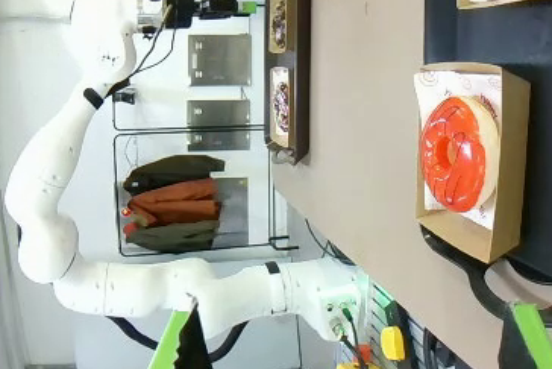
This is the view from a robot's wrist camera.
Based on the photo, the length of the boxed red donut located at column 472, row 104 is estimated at 0.15 m.
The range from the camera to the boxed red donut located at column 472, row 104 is 0.42 m.
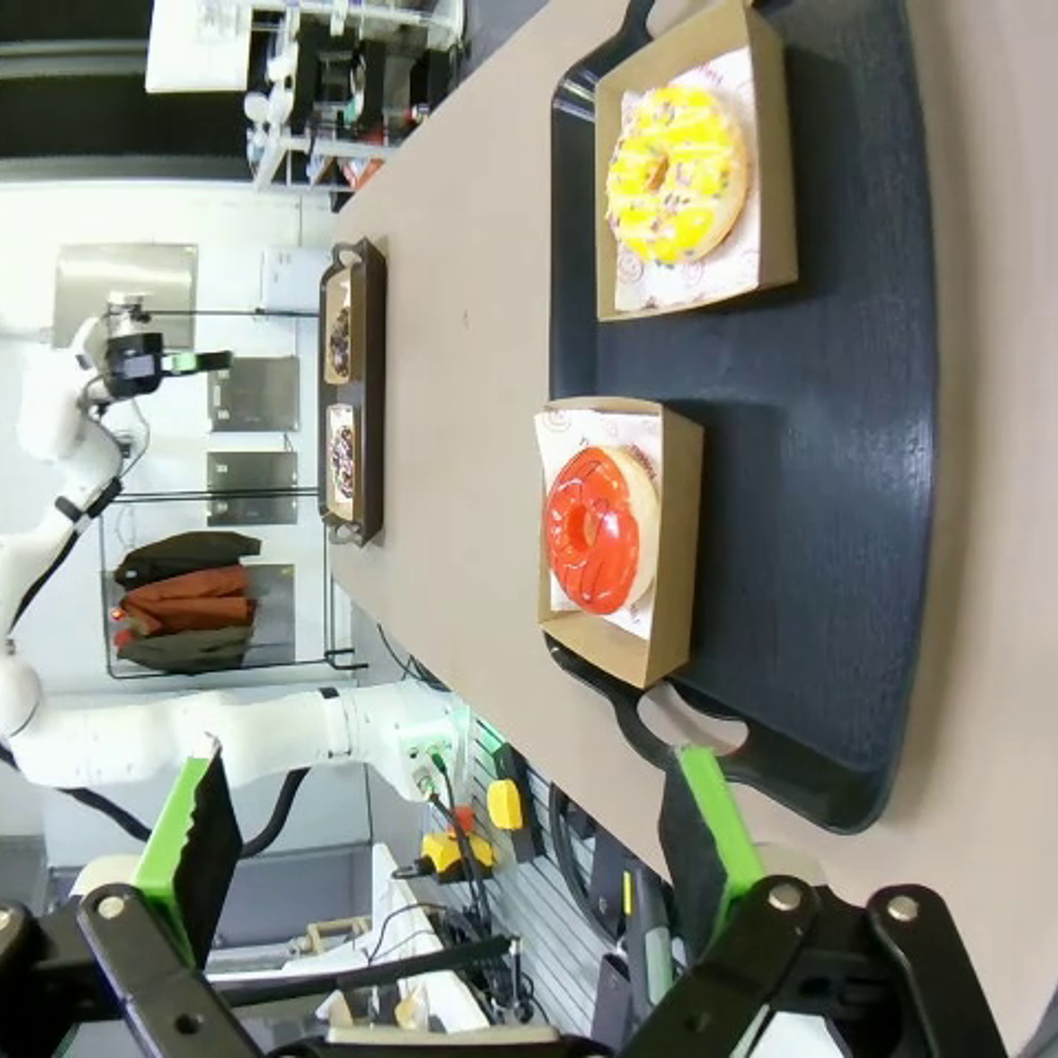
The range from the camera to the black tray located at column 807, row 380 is 0.32 m.
